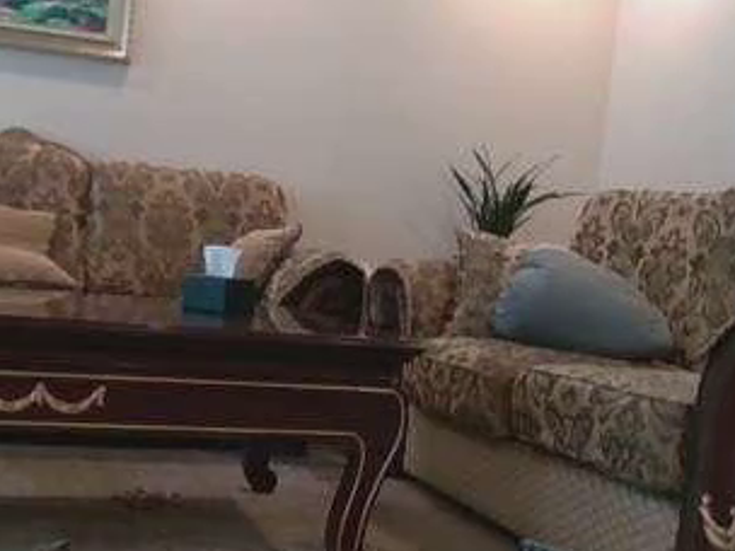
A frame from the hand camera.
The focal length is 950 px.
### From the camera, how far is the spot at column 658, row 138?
roughly 426.0 centimetres

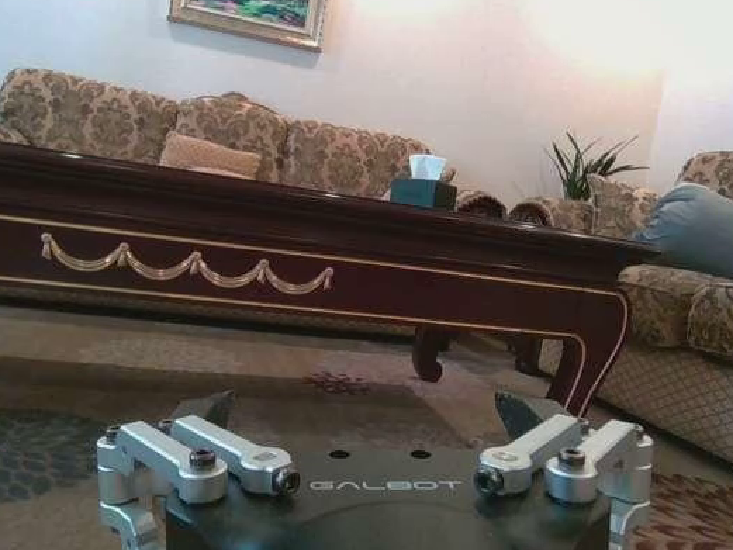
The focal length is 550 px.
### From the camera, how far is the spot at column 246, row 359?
roughly 172.8 centimetres

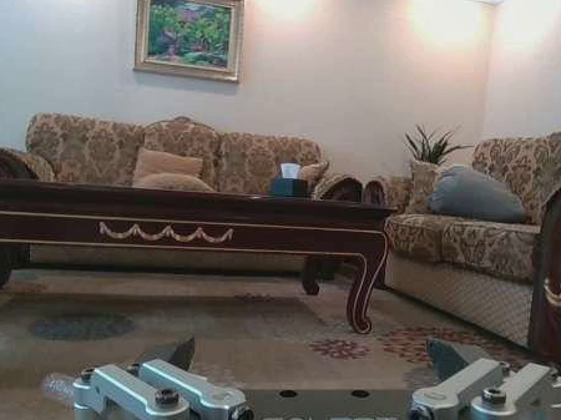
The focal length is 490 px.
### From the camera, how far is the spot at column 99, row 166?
roughly 337.7 centimetres

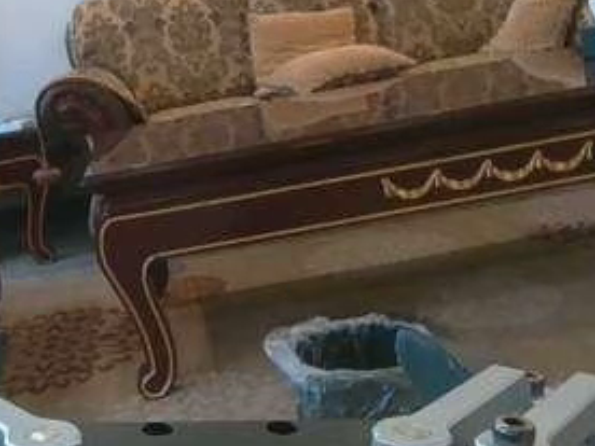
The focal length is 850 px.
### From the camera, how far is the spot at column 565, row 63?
roughly 226.9 centimetres

